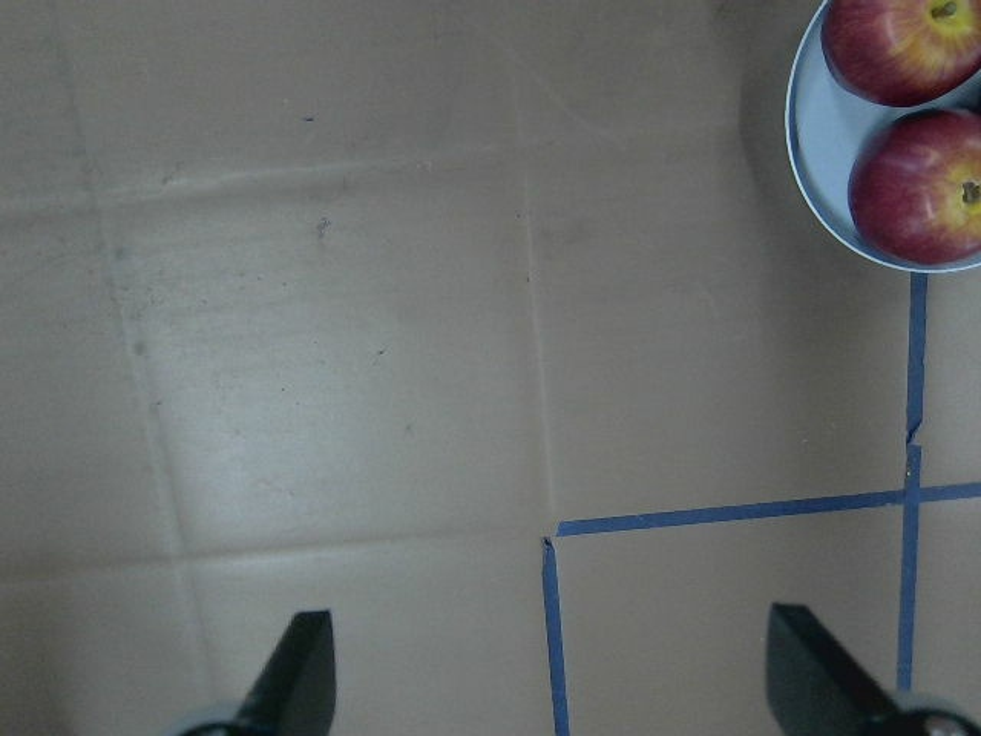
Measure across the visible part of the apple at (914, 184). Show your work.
True size ≈ 7.5 cm
Endpoints: (914, 114), (914, 262)
Apparent size = 262 - 114 = 148 px
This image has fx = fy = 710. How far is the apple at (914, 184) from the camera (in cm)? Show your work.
Depth = focal length × true size / apparent size = 710 × 7.5 / 148 = 36.0 cm
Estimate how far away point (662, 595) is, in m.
0.48
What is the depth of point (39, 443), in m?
0.45
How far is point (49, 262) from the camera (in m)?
0.43
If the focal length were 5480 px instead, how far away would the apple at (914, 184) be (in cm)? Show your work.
Depth = focal length × true size / apparent size = 5480 × 7.5 / 148 = 277.7 cm
